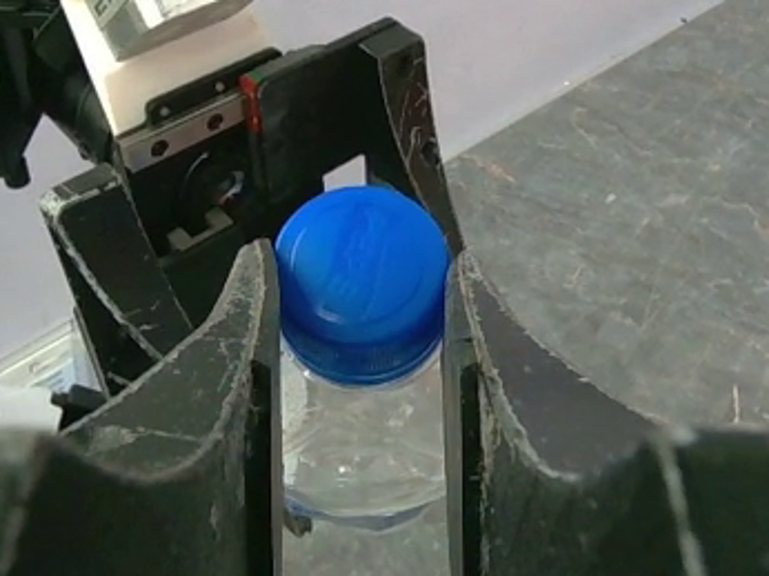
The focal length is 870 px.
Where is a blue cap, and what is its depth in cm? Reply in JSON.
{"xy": [365, 259], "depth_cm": 13.8}
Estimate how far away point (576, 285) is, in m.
0.646
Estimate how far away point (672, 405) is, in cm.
54.4
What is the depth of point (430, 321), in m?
0.135
